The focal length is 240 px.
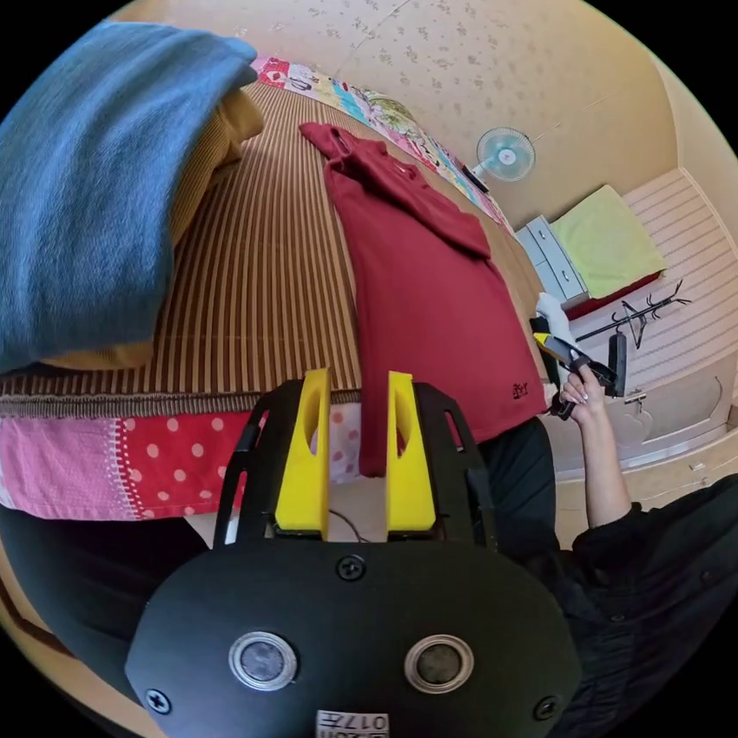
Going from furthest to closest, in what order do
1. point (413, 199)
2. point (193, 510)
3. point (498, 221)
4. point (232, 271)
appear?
point (498, 221), point (413, 199), point (232, 271), point (193, 510)

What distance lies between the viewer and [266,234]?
23.2 cm

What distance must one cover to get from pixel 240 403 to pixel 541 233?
316.8cm

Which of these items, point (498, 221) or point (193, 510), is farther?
point (498, 221)

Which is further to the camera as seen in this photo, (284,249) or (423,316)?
(423,316)

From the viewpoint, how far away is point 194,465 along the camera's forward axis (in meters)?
0.142

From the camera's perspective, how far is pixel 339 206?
312mm

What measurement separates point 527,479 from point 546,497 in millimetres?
67

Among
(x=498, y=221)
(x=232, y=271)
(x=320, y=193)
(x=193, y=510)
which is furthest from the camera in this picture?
(x=498, y=221)

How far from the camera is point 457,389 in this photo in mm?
336

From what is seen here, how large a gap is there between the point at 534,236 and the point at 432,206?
256.1 centimetres

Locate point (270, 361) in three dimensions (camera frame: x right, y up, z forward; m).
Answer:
(-0.080, 0.006, 0.190)

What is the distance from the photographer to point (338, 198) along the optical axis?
316 millimetres

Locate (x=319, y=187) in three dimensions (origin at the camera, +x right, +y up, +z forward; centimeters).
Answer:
(-7.6, 28.4, 31.9)

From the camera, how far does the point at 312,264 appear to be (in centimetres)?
25.4

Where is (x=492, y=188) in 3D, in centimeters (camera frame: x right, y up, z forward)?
(119.4, 173.4, 180.8)

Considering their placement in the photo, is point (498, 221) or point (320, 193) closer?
point (320, 193)

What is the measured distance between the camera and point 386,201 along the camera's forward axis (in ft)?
1.353

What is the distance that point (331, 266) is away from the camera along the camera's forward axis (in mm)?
270

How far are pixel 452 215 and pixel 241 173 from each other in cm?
56.0

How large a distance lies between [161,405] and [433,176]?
112.9 centimetres

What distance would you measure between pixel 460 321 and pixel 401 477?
1.249 ft

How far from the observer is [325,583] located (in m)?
0.040
